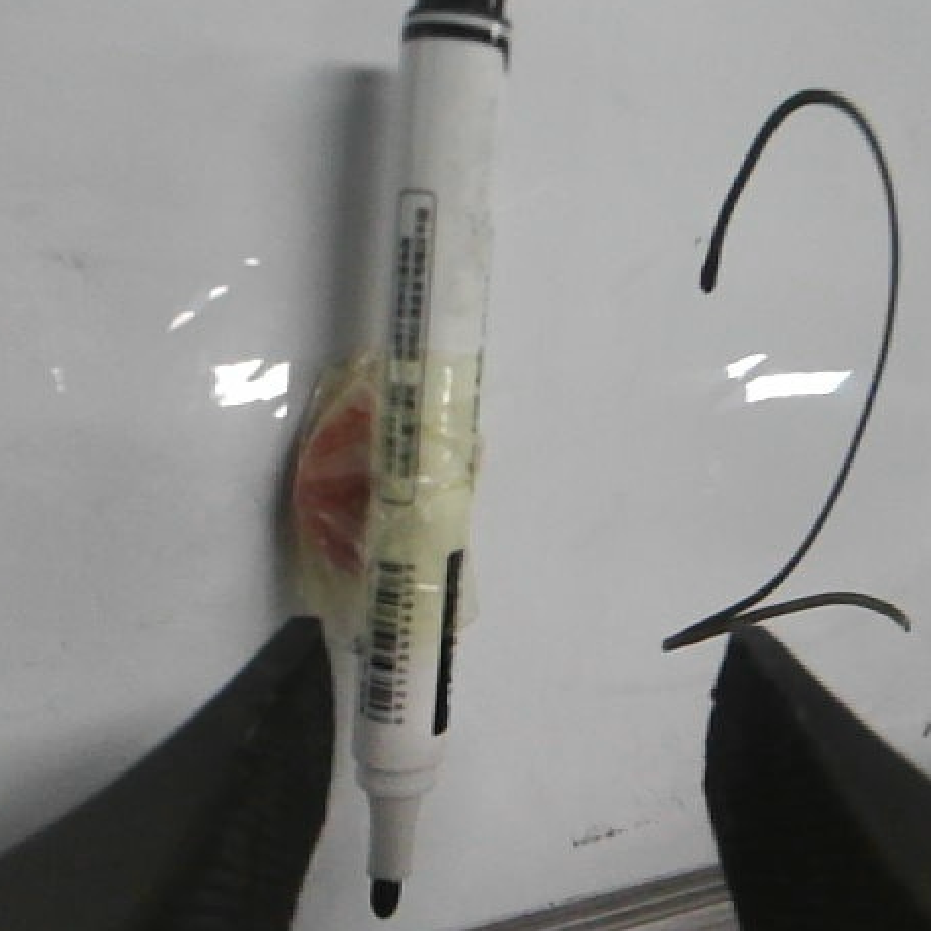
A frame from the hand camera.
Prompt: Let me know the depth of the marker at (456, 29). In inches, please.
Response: Roughly 5.1 in

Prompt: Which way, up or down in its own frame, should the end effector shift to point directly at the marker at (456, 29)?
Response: Up

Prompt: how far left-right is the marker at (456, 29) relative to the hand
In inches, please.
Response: 0.3 in to the left

